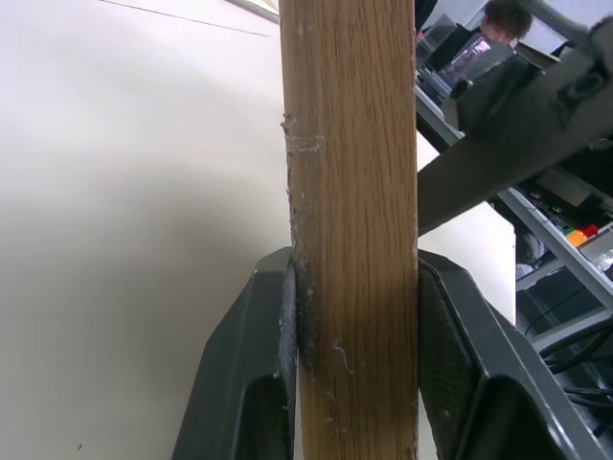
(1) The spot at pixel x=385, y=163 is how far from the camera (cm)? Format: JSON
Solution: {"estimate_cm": 7.8}
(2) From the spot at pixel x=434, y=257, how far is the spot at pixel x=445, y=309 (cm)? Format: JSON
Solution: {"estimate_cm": 1.7}
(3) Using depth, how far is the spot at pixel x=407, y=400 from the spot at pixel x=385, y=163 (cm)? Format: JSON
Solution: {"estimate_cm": 4.9}
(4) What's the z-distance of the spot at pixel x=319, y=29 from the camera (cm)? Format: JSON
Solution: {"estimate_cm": 7.7}
